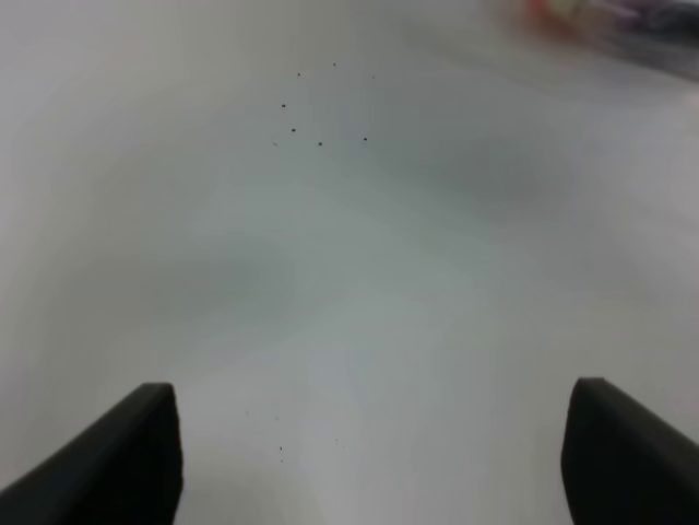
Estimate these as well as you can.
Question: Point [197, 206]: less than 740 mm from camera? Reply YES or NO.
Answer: YES

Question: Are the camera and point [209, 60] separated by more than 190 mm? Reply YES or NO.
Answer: YES

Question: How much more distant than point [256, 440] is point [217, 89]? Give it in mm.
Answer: 110 mm

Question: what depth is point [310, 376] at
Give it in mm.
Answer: 342 mm

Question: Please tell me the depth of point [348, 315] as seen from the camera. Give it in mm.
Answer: 363 mm

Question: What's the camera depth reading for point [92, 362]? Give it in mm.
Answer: 344 mm

